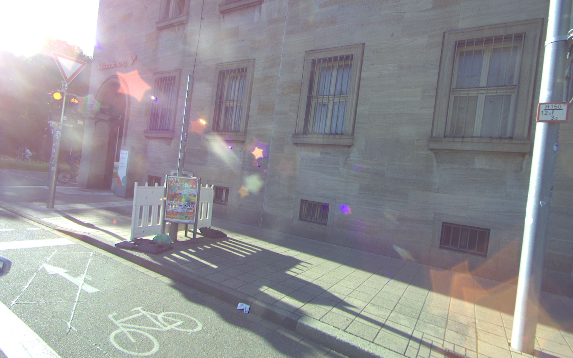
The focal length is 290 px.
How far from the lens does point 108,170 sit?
1452 centimetres

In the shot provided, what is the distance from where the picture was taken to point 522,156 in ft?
17.8

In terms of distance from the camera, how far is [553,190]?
3.07m

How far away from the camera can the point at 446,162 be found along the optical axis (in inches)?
239

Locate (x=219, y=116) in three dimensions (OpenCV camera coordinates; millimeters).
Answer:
(-2253, -2237, 9732)

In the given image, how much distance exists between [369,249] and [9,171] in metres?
22.4

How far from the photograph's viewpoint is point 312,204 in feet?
25.6

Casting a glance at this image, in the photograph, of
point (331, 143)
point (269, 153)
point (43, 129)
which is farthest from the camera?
point (43, 129)

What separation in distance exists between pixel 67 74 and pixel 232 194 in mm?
5603

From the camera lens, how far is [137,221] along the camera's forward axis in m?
7.63

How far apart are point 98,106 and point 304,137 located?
1115 centimetres

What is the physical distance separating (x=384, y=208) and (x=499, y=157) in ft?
7.71

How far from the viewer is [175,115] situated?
10582 mm

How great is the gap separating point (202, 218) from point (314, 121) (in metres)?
3.83

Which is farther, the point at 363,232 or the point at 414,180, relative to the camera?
the point at 363,232

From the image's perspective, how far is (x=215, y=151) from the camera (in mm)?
9505

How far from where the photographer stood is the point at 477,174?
19.0ft

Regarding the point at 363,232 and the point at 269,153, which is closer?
the point at 363,232

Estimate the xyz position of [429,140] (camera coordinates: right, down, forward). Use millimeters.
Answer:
(3005, -944, 6266)

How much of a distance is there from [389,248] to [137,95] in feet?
36.3

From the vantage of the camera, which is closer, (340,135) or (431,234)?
(431,234)

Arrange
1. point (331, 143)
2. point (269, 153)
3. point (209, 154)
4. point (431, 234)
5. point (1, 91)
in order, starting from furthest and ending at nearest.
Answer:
1. point (1, 91)
2. point (209, 154)
3. point (269, 153)
4. point (331, 143)
5. point (431, 234)

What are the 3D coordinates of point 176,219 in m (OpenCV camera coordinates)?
(-2.18, 0.62, 5.77)
